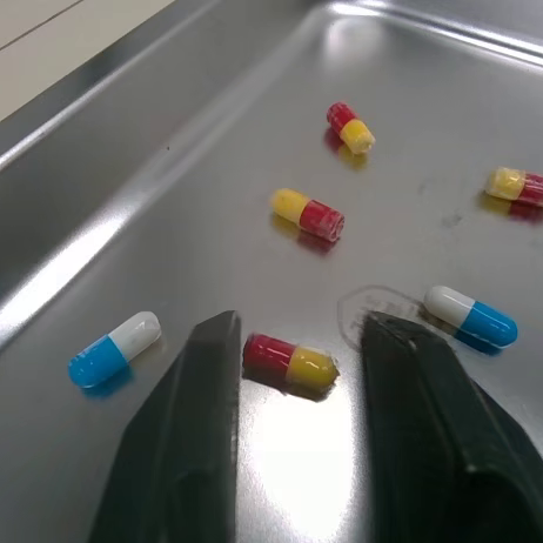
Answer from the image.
If a tracker's offset is estimated x minus true x (rightward positive), and it put the estimate on the pinched capsule at (x=314, y=216) when the truth was the blue-white capsule at (x=470, y=316), is the offset positive or negative?
negative
Suppose a straight sweep across the picture passes the pinched capsule at (x=314, y=216) and then the blue-white capsule at (x=470, y=316). Does it end on the right or left side?
right
